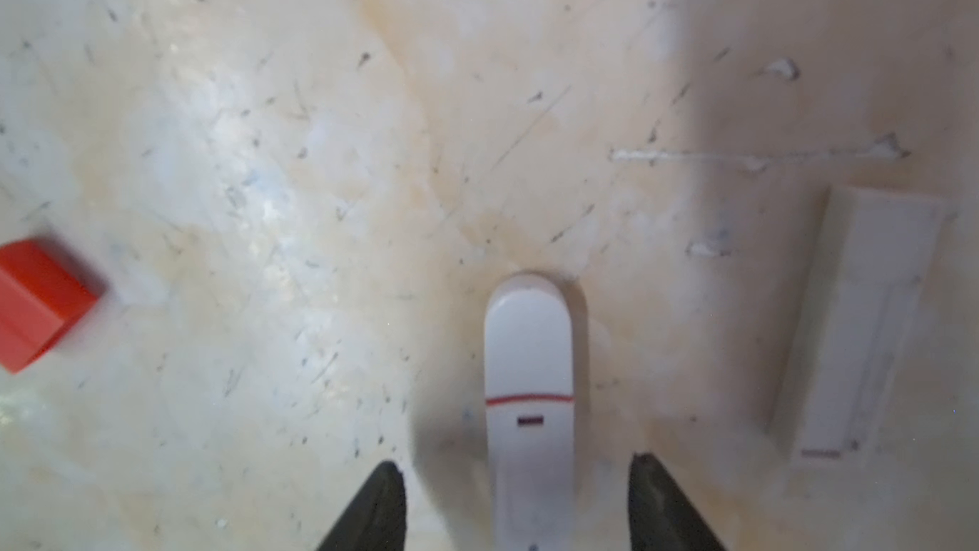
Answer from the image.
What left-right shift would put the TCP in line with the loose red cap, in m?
0.088 m left
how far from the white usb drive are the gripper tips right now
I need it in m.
0.026 m
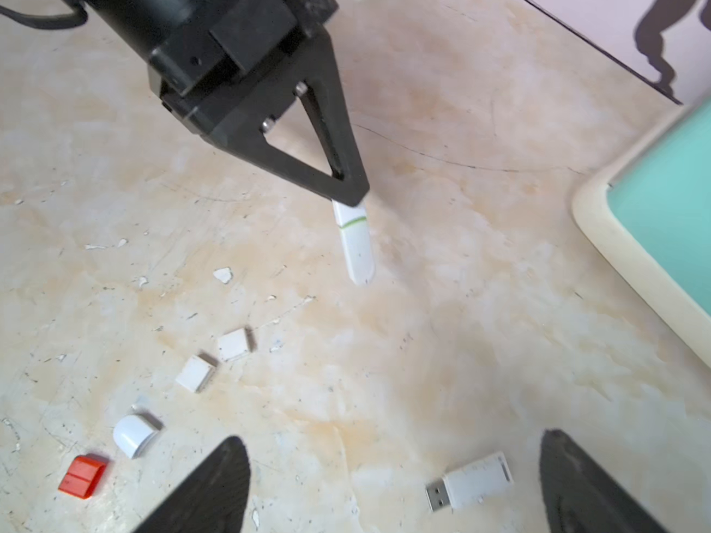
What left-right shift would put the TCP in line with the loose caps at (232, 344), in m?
0.109 m left
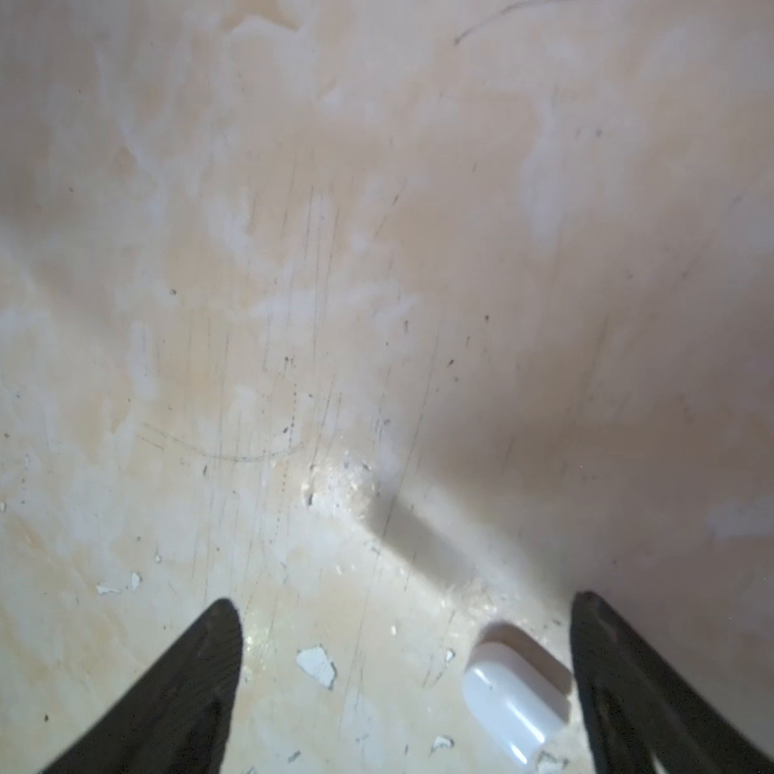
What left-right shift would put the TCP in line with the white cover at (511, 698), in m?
0.025 m right
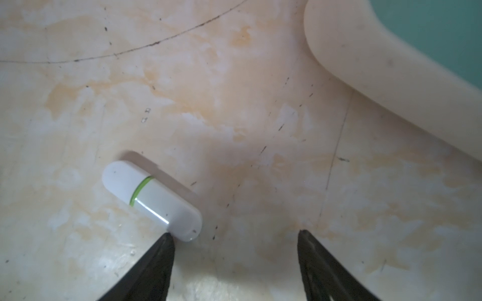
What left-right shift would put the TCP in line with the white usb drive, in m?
0.047 m left
